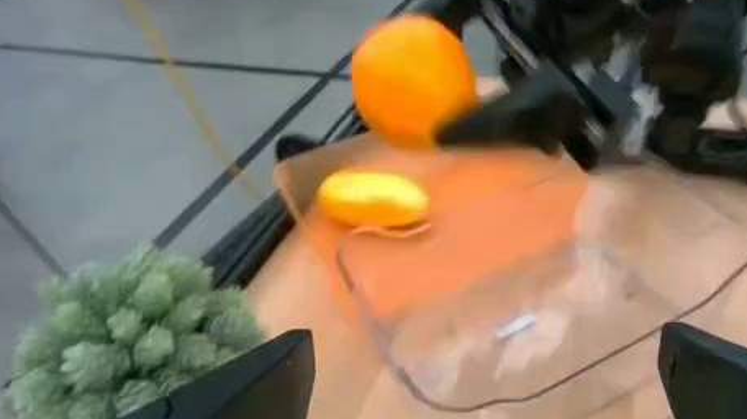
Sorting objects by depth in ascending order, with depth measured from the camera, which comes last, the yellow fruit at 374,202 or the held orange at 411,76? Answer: the yellow fruit
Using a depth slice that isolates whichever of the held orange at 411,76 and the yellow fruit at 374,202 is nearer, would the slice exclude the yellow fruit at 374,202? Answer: yes
